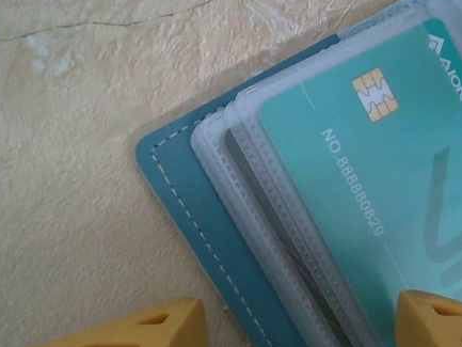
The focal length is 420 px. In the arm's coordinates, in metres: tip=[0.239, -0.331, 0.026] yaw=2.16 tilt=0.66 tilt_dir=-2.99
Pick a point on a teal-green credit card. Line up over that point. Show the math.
Teal-green credit card: at (391, 148)
Where the gripper would land: (294, 309)
Error right in the image ≈ 0.021 m
Error up in the image ≈ 0.037 m
Image right, in the arm's axes = (cos(yaw), sin(yaw)) = (cos(2.16), sin(2.16)) = (-0.556, 0.831)
Image up, in the arm's axes = (-sin(yaw), cos(yaw)) = (-0.831, -0.556)
Move = error right * image right + error up * image up = 0.021 * (-0.556, 0.831) + 0.037 * (-0.831, -0.556) = (-0.042, -0.003) m
Target = tip + move = (0.239, -0.331) + (-0.042, -0.003) = (0.197, -0.334) m
Length of the move = sqrt((-0.042)^2 + (-0.003)^2) = 0.042 m
Already lined up (within 0.02 m)? 0.042 >= 0.02, so no
